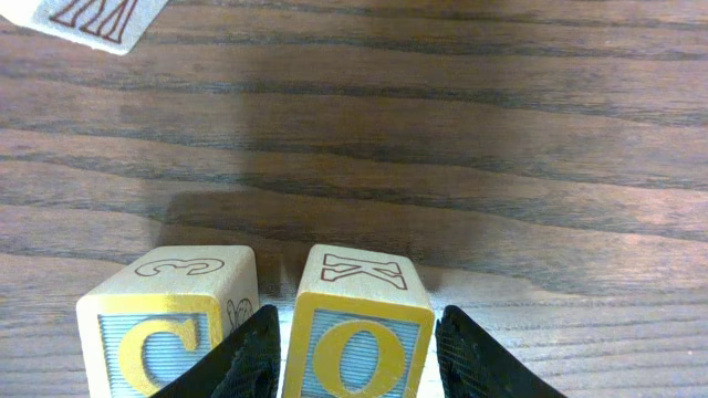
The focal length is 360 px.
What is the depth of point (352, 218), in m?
0.10
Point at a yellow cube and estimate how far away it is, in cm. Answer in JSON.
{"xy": [365, 315], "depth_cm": 7.4}
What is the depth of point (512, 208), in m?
0.10
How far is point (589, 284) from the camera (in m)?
0.11
